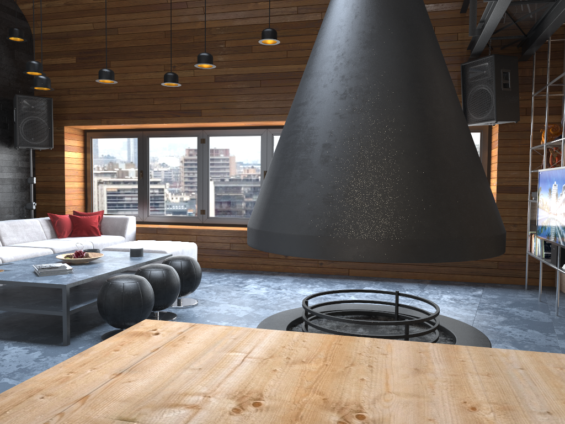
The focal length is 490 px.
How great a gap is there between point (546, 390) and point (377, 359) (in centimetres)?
35

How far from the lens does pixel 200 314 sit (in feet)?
13.9

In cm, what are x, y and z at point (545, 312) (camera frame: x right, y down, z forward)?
(240, 92, 446)

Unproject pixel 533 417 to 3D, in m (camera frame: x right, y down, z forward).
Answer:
(0.44, 0.36, 0.86)

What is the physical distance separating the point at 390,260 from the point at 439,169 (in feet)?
1.36

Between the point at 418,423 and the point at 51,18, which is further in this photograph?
the point at 51,18

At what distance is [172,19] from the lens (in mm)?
6544

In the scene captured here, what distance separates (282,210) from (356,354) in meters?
0.91

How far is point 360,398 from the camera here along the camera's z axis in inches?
36.8

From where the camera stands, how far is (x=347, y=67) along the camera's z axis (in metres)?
2.03

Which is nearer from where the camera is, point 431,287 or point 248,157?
point 431,287

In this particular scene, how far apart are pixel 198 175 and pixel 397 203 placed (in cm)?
556

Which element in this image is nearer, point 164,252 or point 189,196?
point 164,252

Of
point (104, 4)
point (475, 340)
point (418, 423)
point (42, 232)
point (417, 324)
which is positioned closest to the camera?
point (418, 423)

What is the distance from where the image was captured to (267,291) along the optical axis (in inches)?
206

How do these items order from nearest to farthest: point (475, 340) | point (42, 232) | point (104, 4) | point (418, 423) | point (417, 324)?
point (418, 423) → point (475, 340) → point (417, 324) → point (42, 232) → point (104, 4)

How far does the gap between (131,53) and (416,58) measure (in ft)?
18.5

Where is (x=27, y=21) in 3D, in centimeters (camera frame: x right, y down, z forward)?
(-366, -271, 701)

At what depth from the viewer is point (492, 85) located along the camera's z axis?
16.7 feet

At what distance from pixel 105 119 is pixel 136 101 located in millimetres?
544

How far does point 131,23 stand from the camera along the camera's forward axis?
670cm

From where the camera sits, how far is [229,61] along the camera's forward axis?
6.43 metres

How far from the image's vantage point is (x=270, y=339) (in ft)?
4.22
